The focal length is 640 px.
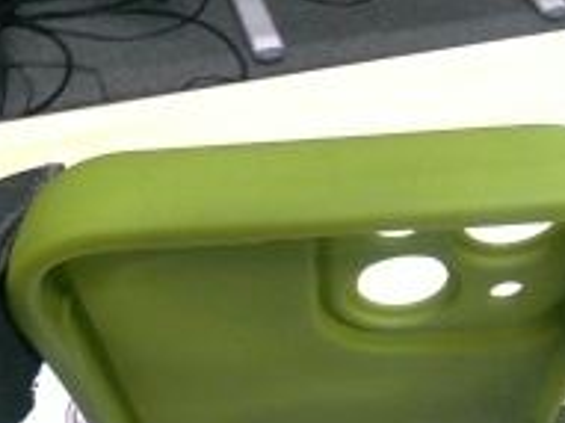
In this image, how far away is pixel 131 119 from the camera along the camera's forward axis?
0.406 metres

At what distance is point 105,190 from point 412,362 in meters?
0.050

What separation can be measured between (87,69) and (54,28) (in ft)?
0.581

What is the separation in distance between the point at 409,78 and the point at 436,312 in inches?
14.63

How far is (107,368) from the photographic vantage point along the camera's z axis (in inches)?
3.53

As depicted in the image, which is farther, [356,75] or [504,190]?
[356,75]

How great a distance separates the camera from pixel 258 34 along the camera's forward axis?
1.452 metres

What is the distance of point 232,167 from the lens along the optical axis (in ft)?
0.234

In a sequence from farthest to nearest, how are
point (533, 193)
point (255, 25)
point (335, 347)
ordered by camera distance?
point (255, 25)
point (335, 347)
point (533, 193)

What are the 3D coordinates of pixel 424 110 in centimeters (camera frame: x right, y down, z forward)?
(9.3, -6.7, 42.2)

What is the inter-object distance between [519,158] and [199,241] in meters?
0.036

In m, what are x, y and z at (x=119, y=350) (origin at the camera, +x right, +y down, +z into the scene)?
(-0.022, 0.019, 0.089)

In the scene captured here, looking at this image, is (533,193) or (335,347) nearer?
(533,193)

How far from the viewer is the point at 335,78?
43.8cm

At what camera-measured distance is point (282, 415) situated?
10.2cm

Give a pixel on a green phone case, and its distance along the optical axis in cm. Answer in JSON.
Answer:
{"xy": [332, 187], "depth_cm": 6.8}

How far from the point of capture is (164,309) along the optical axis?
3.28 inches

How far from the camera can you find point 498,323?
92mm
